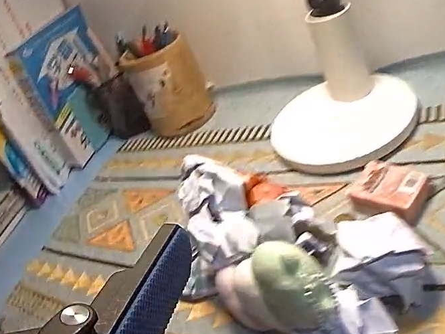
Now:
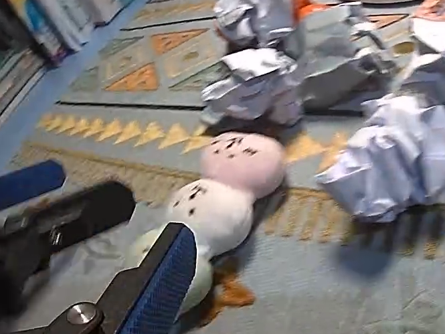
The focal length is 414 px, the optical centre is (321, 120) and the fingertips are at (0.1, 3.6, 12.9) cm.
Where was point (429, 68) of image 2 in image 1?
[352, 269]
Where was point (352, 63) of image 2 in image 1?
[295, 247]
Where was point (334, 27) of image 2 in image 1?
[277, 219]
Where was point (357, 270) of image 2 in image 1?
out of view
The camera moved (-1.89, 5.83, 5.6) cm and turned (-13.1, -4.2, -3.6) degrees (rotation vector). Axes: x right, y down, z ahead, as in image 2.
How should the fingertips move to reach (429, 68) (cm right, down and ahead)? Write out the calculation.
Match in image 1: (352, 269)
Lens distortion: too large to triangulate
Estimated depth ~ 18.5 cm
Right of the camera ~ 5.0 cm
Down from the camera ~ -2.4 cm
From the fingertips = (right, down, depth) - fingertips = (5.0, -2.4, 18.5) - (0.1, 3.6, 12.9) = (4.9, -6.0, 5.6) cm
Between the fingers? no
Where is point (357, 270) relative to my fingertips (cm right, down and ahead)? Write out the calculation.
Match in image 1: out of view, so can't triangulate
Estimated depth ~ 18.3 cm
Right of the camera ~ 1.7 cm
Down from the camera ~ 7.0 cm
From the fingertips = (right, down, depth) - fingertips = (1.7, 7.0, 18.3) - (0.1, 3.6, 12.9) = (1.6, 3.4, 5.4) cm
Between the fingers? no
